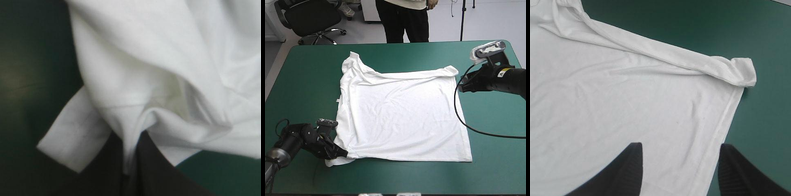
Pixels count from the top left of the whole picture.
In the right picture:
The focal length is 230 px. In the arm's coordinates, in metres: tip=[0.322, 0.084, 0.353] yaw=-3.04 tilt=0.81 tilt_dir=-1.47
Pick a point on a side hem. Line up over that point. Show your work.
Side hem: pixel (725, 119)
Going straight down, the gripper lands at: (677, 193)
Offset right in the image ≈ 0.085 m
Offset up in the image ≈ 0.127 m
Image right, in the arm's axes = (cos(yaw), sin(yaw)) = (cos(-3.04), sin(-3.04)) = (-0.995, -0.101)
Image up, in the arm's axes = (-sin(yaw), cos(yaw)) = (0.101, -0.995)
Move = offset right × image right + offset up × image up = 0.085 × (-0.995, -0.101) + 0.127 × (0.101, -0.995) = (-0.072, -0.135) m
New position = tip + move = (0.322, 0.084) + (-0.072, -0.135) = (0.250, -0.051) m
Distance to move = √((-0.072)² + (-0.135)²) = 0.153 m
Already lined up (within 0.02 m)? 0.153 ≥ 0.02, so no
